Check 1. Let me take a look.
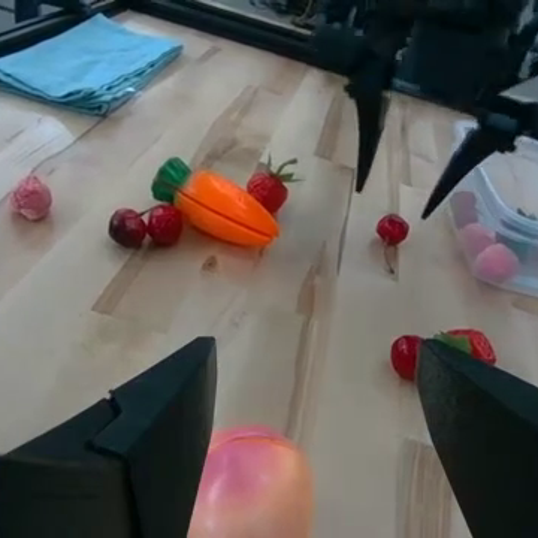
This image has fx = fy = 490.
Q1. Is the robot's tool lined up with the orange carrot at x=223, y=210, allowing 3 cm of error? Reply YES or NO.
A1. NO

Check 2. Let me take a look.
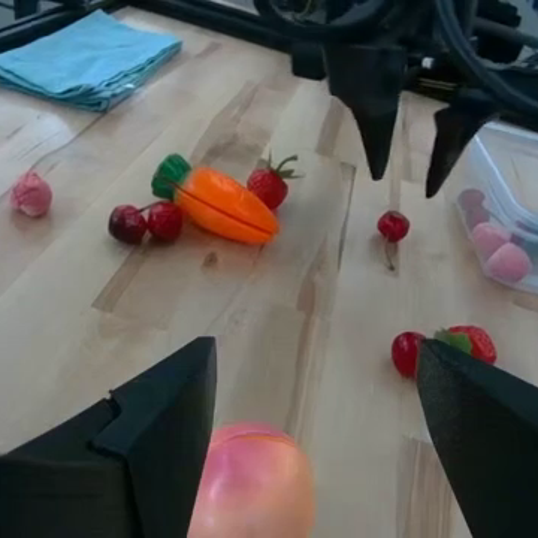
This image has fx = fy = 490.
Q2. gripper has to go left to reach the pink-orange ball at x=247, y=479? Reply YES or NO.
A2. YES

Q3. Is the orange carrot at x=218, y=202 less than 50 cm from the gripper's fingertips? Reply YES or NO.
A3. YES

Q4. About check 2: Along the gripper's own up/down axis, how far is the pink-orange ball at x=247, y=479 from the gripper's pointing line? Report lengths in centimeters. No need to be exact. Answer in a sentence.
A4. In end-effector coordinates, the vertical delta from the gripper's pointing axis to the pink-orange ball at x=247, y=479 is 8 cm down.

